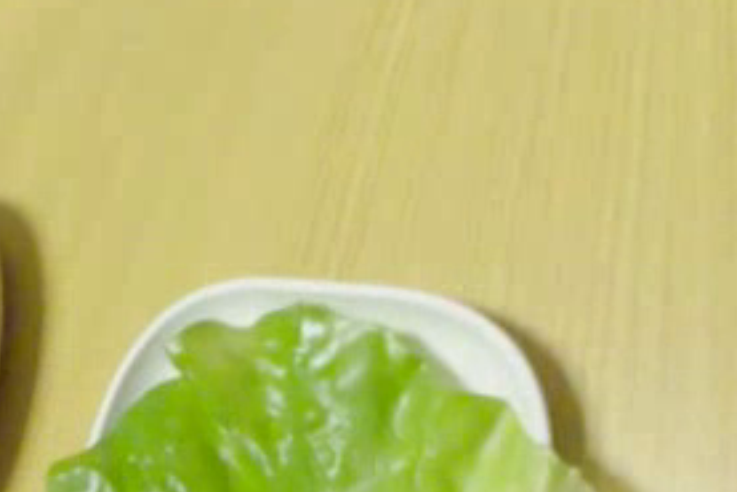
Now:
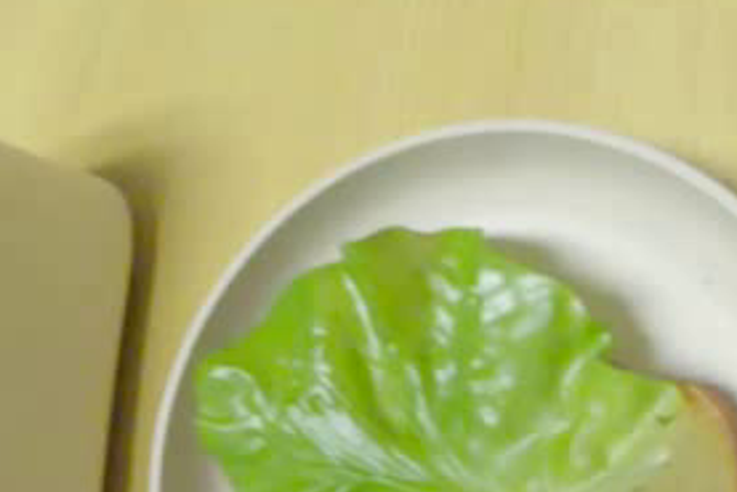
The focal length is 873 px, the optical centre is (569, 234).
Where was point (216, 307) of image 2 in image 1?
out of view
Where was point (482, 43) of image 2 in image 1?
out of view
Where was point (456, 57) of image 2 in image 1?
out of view
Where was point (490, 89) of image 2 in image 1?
out of view
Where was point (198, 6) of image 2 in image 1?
out of view
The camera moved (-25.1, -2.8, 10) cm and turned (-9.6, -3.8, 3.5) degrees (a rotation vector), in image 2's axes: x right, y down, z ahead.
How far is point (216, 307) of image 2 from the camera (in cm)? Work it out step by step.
Match in image 1: out of view, so can't triangulate
Depth: about 25.0 cm
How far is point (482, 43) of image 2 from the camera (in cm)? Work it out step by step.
Match in image 1: out of view, so can't triangulate
Depth: about 28.0 cm
